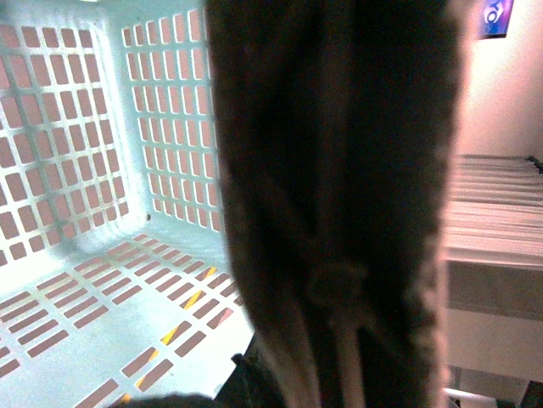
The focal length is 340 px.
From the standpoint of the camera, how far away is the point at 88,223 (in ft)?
1.018

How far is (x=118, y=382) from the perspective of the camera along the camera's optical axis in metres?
0.202

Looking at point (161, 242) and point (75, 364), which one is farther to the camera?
point (161, 242)

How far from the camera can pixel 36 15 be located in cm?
24.4

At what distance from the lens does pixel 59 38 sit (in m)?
0.260

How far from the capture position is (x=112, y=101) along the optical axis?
30.0 centimetres

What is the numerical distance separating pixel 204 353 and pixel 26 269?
0.172 m

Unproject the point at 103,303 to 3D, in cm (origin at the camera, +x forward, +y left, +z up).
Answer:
(25.5, 12.7, -7.1)

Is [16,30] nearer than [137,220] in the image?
Yes

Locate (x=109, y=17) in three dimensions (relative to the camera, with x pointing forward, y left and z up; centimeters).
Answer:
(27.0, 13.1, 15.4)

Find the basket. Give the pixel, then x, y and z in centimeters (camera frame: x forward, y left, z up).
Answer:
[77, 127], at (28.5, 16.4, 6.8)

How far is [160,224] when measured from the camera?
1.107 ft

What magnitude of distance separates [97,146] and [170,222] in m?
0.094

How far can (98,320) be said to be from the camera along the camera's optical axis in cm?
24.0

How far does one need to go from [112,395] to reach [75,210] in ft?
0.557

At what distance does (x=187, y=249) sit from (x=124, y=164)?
103 millimetres

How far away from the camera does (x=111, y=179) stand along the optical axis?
1.048 feet
